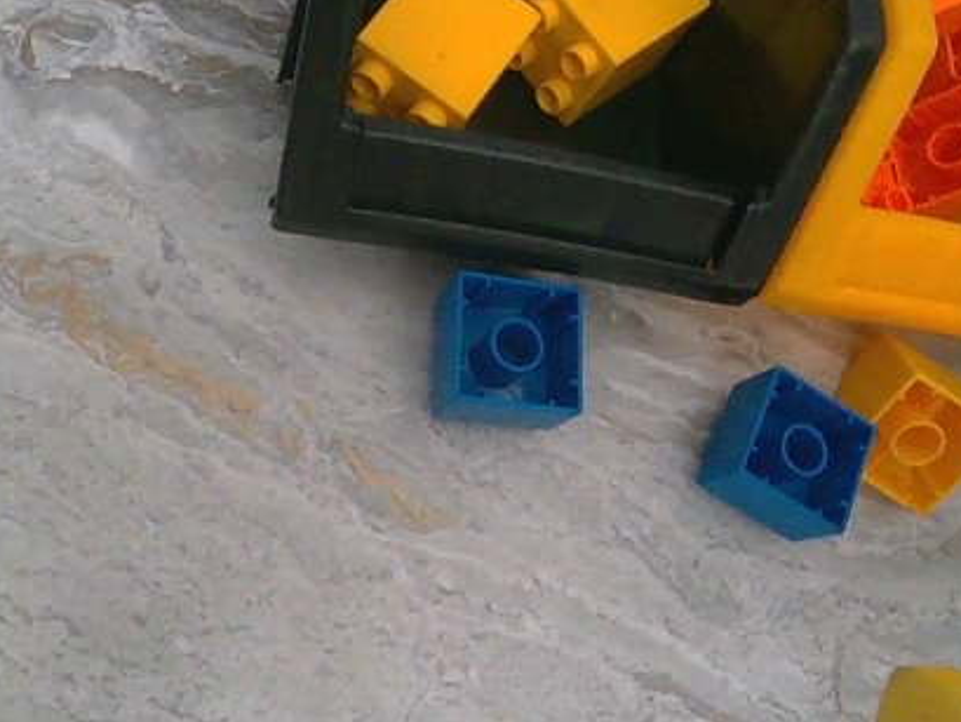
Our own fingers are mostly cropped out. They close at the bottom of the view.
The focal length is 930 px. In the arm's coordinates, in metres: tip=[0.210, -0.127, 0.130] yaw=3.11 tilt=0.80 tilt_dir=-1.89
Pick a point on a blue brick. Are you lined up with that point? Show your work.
Blue brick: pixel (506, 349)
Spot straight below the gripper: (263, 696)
Gap right in the image ≈ 0.054 m
Gap up in the image ≈ 0.080 m
Image right, in the arm's axes = (cos(yaw), sin(yaw)) = (cos(3.11), sin(3.11)) = (-1.000, 0.032)
Image up, in the arm's axes = (-sin(yaw), cos(yaw)) = (-0.032, -1.000)
Move = gap right · image right + gap up · image up = 0.054 · (-1.000, 0.032) + 0.080 · (-0.032, -1.000) = (-0.057, -0.078) m
Goal = tip + move = (0.210, -0.127) + (-0.057, -0.078) = (0.153, -0.205) m
Distance to move = √((-0.057)² + (-0.078)²) = 0.097 m
Lined up (within 0.02 m)? 0.097 ≥ 0.02, so no
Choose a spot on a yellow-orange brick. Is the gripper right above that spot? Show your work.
Yellow-orange brick: pixel (922, 424)
Spot straight below the gripper: (263, 696)
Gap right in the image ≈ 0.164 m
Gap up in the image ≈ 0.066 m
Image right, in the arm's axes = (cos(yaw), sin(yaw)) = (cos(3.11), sin(3.11)) = (-1.000, 0.032)
Image up, in the arm's axes = (-sin(yaw), cos(yaw)) = (-0.032, -1.000)
Move = gap right · image right + gap up · image up = 0.164 · (-1.000, 0.032) + 0.066 · (-0.032, -1.000) = (-0.166, -0.061) m
Goal = tip + move = (0.210, -0.127) + (-0.166, -0.061) = (0.044, -0.188) m
Distance to move = √((-0.166)² + (-0.061)²) = 0.177 m
Lined up (within 0.02 m)? 0.177 ≥ 0.02, so no
